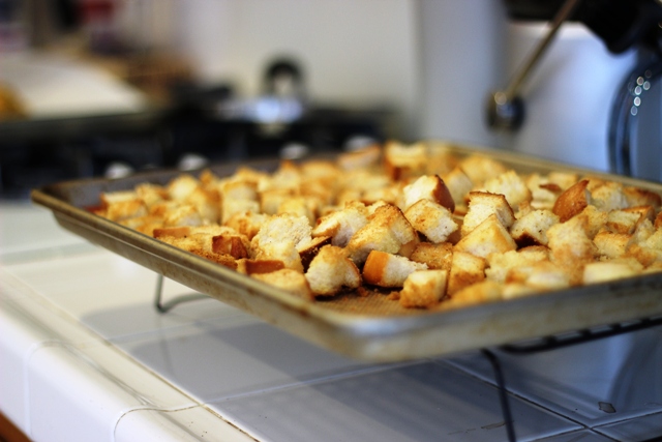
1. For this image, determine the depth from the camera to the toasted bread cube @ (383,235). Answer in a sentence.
Measured from the camera, the toasted bread cube @ (383,235) is 28 inches away.
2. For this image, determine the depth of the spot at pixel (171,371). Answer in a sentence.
Measured from the camera, the spot at pixel (171,371) is 31 inches away.
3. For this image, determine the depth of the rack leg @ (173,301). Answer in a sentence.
Measured from the camera, the rack leg @ (173,301) is 36 inches away.
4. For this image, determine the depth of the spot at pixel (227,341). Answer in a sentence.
Measured from the camera, the spot at pixel (227,341) is 33 inches away.
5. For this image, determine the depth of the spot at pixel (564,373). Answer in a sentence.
Measured from the camera, the spot at pixel (564,373) is 31 inches away.
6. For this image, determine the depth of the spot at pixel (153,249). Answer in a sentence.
Measured from the camera, the spot at pixel (153,249) is 27 inches away.
